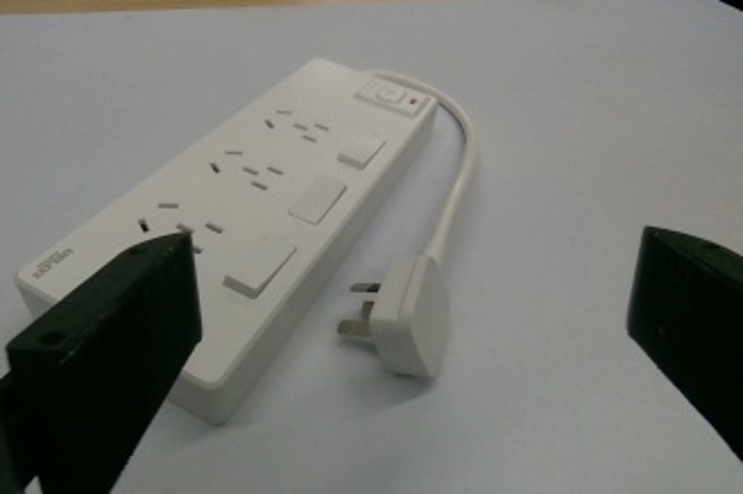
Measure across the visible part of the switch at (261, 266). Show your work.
Physical size ≈ 1.5 cm
Edges: (244, 252), (274, 277)
Size in the image = √((274 − 244)² + (277 − 252)²) = 39 px
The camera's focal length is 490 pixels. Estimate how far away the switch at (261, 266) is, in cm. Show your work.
Distance from the camera = focal length × physical size / size in the image = 490 × 1.5 / 39 = 18.8 cm
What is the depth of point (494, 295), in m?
0.22
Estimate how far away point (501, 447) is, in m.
0.17
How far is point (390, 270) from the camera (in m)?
0.18
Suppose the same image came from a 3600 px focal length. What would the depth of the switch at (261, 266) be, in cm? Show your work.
Distance from the camera = focal length × physical size / size in the image = 3600 × 1.5 / 39 = 138.5 cm
